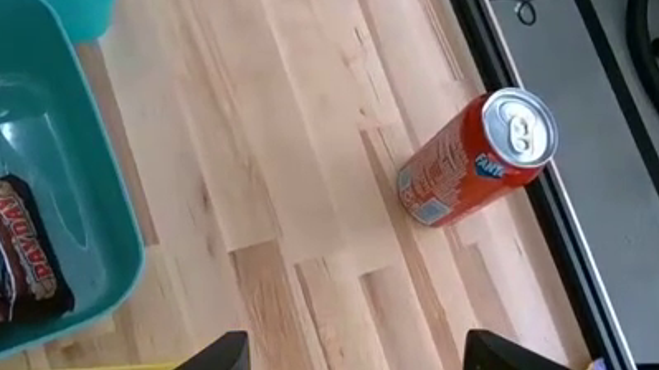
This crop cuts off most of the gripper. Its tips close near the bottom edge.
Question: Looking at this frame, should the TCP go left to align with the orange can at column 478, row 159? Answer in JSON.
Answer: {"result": false}

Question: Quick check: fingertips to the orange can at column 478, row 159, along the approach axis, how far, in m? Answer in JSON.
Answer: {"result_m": 0.244}

